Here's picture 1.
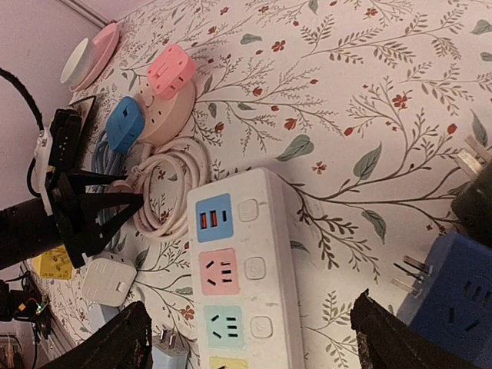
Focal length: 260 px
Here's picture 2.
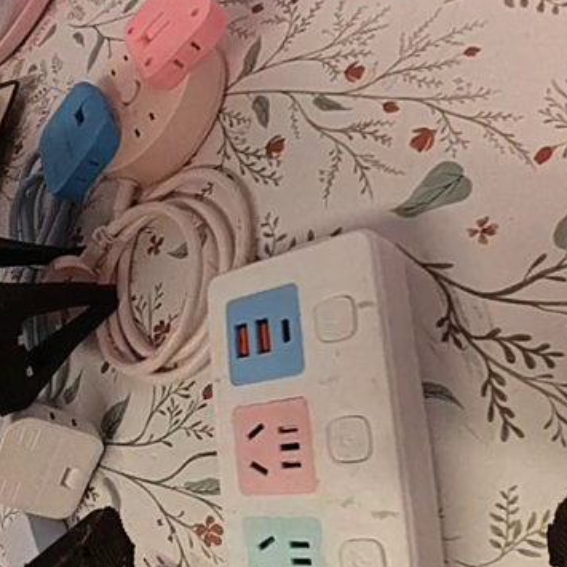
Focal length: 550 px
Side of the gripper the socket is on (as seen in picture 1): left
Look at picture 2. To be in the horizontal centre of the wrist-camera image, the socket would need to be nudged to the right.
